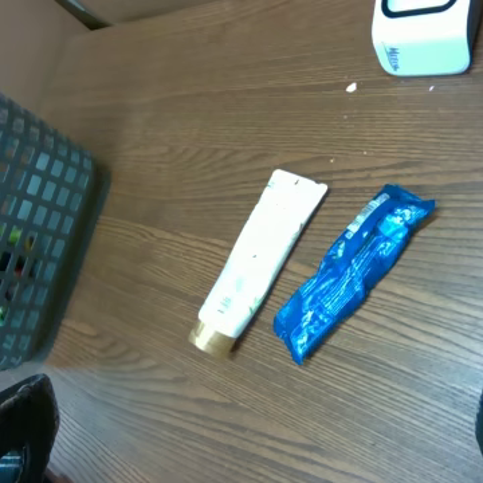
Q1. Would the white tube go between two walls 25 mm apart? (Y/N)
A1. N.

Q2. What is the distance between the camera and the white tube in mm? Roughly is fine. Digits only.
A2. 475

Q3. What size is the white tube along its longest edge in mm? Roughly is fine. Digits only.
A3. 213

